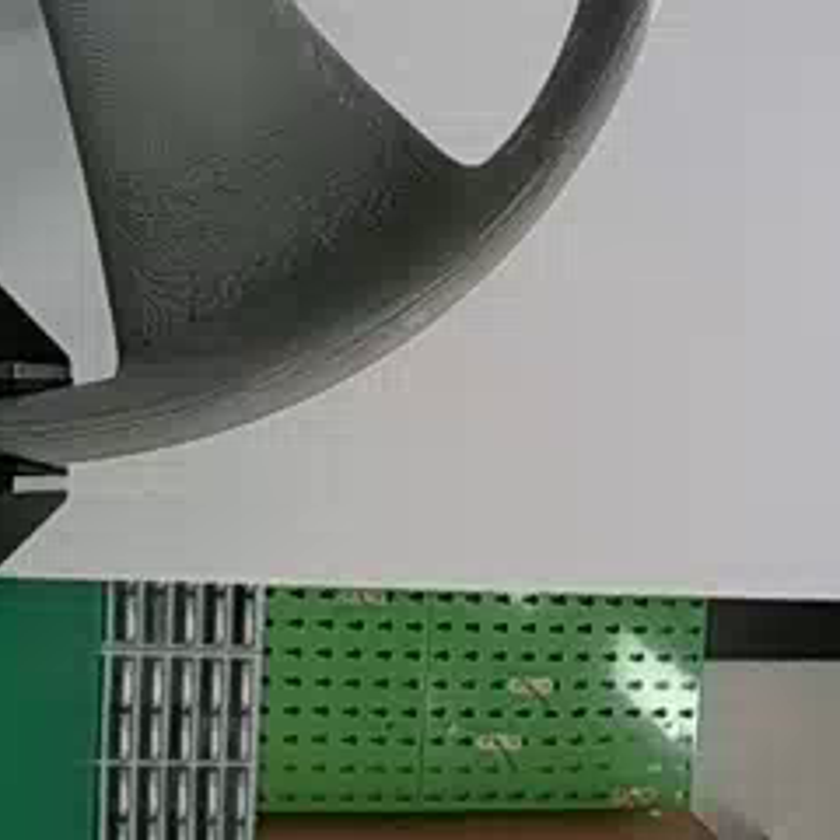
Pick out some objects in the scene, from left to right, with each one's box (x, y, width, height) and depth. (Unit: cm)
1. metal grate: [102, 581, 160, 259]; 108.0 cm
2. green perforated board: [262, 588, 445, 224]; 127.5 cm

